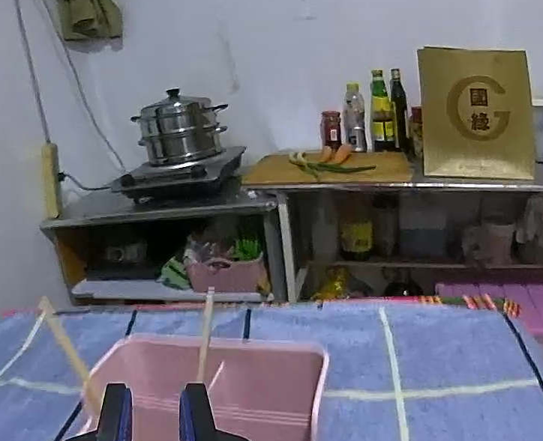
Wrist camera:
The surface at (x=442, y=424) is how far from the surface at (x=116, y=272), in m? 1.27
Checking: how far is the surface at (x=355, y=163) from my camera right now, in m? 1.27
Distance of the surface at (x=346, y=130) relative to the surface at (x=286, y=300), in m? 0.61
